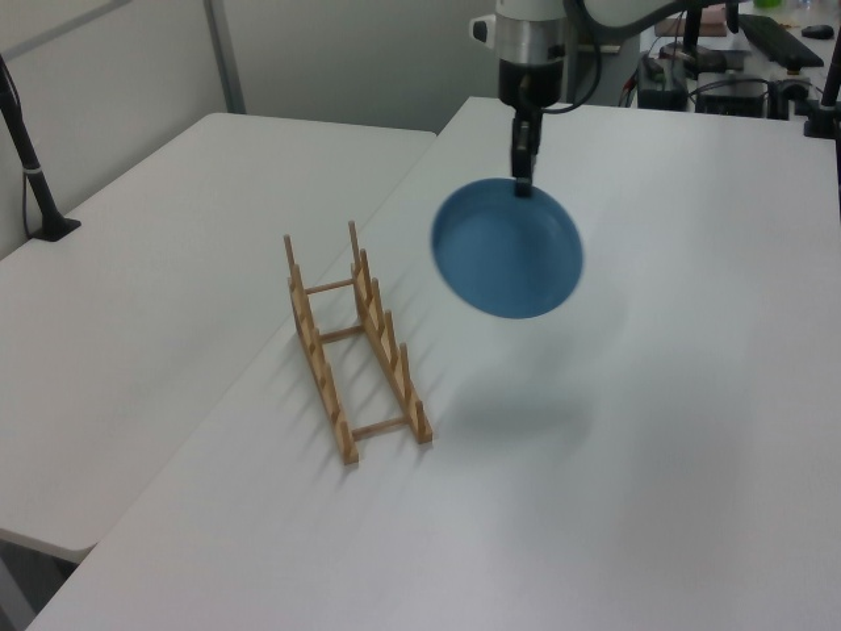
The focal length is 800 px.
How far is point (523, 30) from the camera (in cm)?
88.0
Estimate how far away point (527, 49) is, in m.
0.89
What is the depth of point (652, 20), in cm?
77.6
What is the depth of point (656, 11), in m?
0.77
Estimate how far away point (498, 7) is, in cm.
89.4
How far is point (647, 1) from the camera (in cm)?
75.9
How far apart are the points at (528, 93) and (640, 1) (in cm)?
19.2
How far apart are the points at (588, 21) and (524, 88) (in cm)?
15.0
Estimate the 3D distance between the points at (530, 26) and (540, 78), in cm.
6.3
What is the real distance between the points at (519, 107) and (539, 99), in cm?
2.4
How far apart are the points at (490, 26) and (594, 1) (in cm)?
18.3
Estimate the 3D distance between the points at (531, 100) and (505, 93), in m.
0.03
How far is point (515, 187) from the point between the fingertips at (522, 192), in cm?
1.7
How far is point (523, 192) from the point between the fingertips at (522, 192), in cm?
1.9
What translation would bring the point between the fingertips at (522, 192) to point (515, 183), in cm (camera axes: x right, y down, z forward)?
-1.1, -0.9, -1.6
